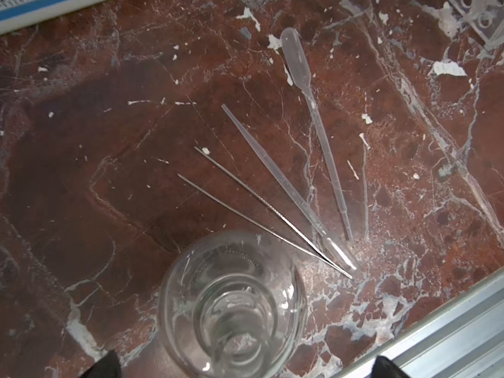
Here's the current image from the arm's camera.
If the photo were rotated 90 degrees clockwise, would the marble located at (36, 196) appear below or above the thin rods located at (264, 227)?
Above.
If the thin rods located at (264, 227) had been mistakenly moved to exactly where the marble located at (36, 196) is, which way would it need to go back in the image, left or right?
Right.
